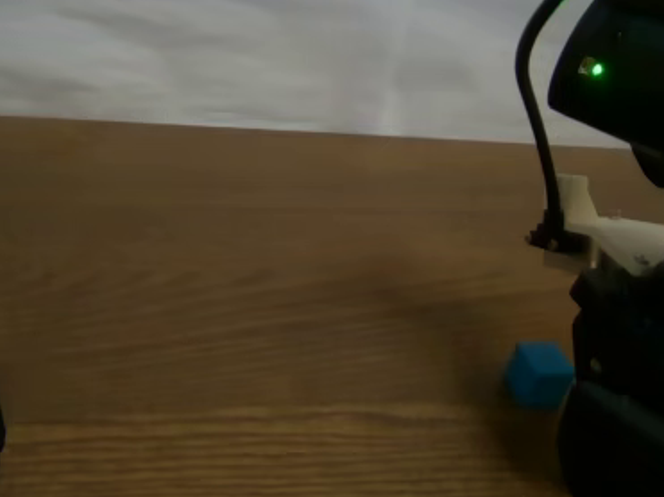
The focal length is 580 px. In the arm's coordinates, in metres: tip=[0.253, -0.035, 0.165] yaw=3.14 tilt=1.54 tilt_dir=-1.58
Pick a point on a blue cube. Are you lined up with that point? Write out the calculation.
Blue cube: pixel (539, 374)
Spot straight below the gripper: below the picture
Error right in the picture ≈ 0.163 m
Error up in the picture ≈ 0.187 m
Picture right, in the arm's axes = (cos(yaw), sin(yaw)) = (cos(3.14), sin(3.14)) = (-1.000, 0.002)
Picture up, in the arm's axes = (-sin(yaw), cos(yaw)) = (-0.002, -1.000)
Move = error right × picture right + error up × picture up = 0.163 × (-1.000, 0.002) + 0.187 × (-0.002, -1.000) = (-0.163, -0.187) m
New position = tip + move = (0.253, -0.035) + (-0.163, -0.187) = (0.090, -0.222) m
Length of the move = √((-0.163)² + (-0.187)²) = 0.248 m
Lined up (within 0.02 m)? 0.248 ≥ 0.02, so no
